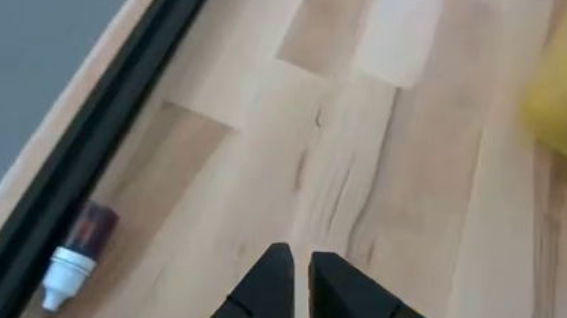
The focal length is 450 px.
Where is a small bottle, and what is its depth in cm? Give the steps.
Position in the image: (76, 253)
Edge pixels: (43, 306), (108, 207)
Apparent size = √((108 - 43)² + (306 - 207)²) = 118 px
True size ≈ 5.0 cm
Depth = focal length · true size / apparent size = 450 · 5.0 / 118 = 19.1 cm
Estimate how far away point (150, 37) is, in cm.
24.1
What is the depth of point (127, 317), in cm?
19.9
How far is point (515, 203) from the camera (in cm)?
24.9
